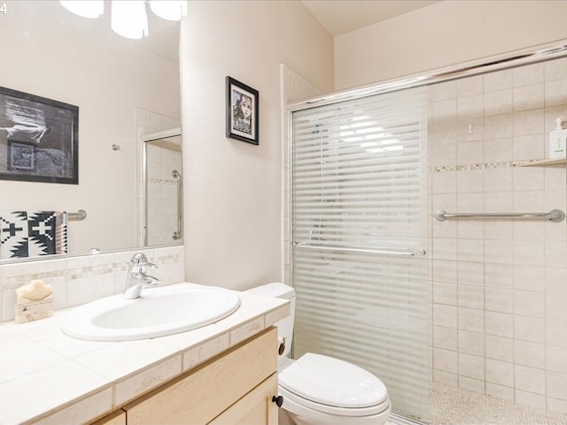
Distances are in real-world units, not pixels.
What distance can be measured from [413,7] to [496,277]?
201 centimetres

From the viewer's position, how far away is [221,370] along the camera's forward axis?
77 centimetres

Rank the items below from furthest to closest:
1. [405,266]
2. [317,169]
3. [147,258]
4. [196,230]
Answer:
1. [317,169]
2. [405,266]
3. [196,230]
4. [147,258]

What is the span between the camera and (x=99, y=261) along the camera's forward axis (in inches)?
41.1

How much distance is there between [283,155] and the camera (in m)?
2.04

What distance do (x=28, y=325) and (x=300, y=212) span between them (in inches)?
59.1

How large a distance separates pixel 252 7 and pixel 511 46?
5.58ft

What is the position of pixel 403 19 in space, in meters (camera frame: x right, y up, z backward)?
(0.93, 1.49, -2.45)

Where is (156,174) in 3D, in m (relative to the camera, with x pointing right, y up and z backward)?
(-0.50, 0.15, -1.24)

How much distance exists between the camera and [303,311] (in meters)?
2.05

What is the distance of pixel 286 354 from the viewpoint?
1.63m

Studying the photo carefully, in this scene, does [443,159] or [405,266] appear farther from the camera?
[443,159]

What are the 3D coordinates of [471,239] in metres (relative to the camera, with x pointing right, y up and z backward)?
(1.27, -0.18, -2.16)

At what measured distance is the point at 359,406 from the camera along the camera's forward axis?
1.21 m

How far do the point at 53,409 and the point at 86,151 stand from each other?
2.68 ft

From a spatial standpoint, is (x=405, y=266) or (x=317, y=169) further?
(x=317, y=169)

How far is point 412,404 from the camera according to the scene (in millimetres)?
1706

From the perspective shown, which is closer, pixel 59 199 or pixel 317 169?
pixel 59 199

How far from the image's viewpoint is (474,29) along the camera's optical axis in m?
2.20

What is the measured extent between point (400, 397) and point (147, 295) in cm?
149

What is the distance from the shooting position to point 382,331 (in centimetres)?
177

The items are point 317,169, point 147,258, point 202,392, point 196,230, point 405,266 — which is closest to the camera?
point 202,392

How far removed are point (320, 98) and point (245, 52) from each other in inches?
20.0
